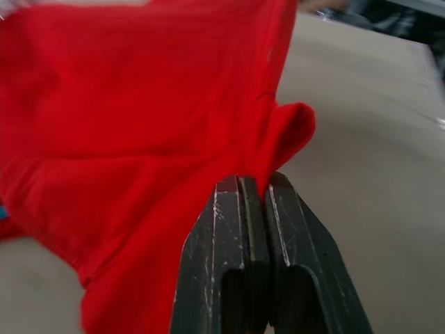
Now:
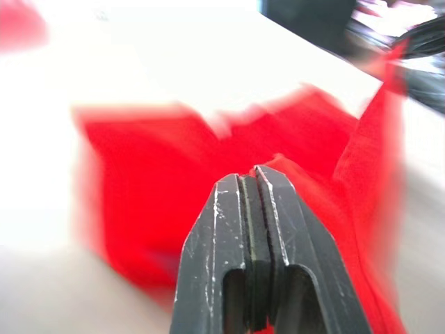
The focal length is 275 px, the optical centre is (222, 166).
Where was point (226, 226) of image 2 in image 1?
moved
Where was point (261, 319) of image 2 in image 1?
on the gripper
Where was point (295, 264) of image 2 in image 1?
on the gripper
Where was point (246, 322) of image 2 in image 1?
on the gripper
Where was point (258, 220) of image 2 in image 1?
on the gripper
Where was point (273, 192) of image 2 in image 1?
on the gripper
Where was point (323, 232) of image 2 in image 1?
on the gripper
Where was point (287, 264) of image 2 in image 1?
on the gripper
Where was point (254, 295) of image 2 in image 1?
on the gripper
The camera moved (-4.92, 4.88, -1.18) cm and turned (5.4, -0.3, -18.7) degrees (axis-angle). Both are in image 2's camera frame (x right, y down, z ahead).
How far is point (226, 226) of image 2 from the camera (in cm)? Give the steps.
Match in image 1: it moved, so can't triangulate
Depth ≈ 6.3 cm
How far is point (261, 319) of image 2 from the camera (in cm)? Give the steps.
Match in image 1: it moves with the camera, so can't triangulate
Depth ≈ 6.1 cm
